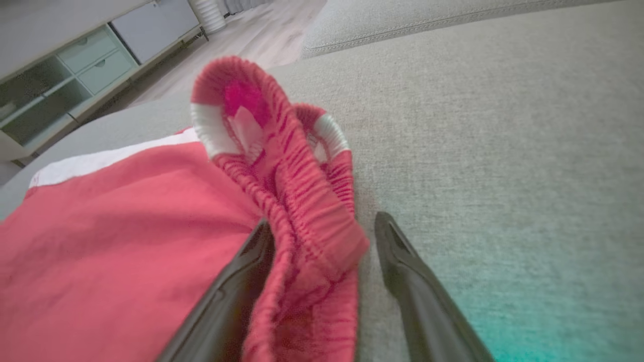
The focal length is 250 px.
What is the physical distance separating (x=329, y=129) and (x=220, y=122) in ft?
0.142

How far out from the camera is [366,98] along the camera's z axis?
15.8 cm

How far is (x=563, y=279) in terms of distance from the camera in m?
0.070

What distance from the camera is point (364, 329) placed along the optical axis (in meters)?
0.078

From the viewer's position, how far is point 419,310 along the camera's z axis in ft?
0.219

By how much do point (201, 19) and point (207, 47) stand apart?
0.396 meters

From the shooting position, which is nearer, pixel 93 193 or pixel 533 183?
pixel 533 183

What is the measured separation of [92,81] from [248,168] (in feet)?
7.404

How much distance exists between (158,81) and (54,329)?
98.71 inches

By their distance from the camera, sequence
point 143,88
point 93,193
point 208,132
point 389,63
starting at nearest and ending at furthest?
point 208,132 < point 93,193 < point 389,63 < point 143,88

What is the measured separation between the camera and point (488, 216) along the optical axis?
8.7 cm

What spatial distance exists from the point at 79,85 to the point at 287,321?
7.470 feet

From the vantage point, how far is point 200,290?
0.090m

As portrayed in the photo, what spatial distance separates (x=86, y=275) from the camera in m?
0.110

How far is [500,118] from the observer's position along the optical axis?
0.114 metres

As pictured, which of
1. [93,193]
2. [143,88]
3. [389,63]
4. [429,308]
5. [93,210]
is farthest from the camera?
[143,88]

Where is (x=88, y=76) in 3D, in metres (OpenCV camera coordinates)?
(-1.540, -0.823, 1.555)

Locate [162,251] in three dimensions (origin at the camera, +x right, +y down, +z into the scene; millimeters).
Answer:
(-71, 22, 109)

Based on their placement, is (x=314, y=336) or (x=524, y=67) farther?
(x=524, y=67)

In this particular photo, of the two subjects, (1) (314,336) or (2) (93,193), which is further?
(2) (93,193)

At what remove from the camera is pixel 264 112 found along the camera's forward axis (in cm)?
9.2

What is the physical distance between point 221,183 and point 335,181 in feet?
0.187

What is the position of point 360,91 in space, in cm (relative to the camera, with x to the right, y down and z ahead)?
(2.5, -7.3, 16.6)
